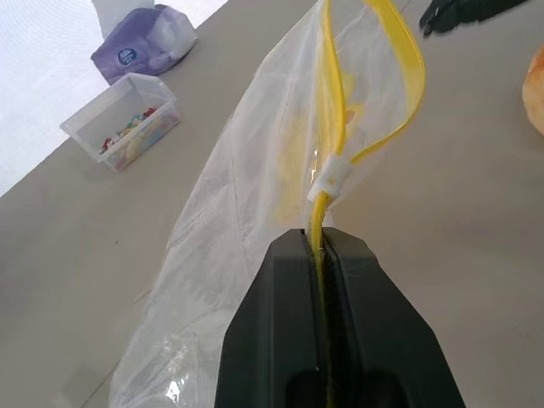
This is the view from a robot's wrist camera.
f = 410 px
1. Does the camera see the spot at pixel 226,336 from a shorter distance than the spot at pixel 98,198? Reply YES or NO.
YES
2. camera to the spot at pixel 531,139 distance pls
around 201 millimeters
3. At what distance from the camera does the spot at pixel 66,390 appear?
around 225 millimeters
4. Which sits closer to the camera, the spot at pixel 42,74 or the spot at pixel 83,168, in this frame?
the spot at pixel 83,168
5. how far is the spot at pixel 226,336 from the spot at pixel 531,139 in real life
around 197 millimeters
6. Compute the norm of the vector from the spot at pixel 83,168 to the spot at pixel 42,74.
around 374 millimeters
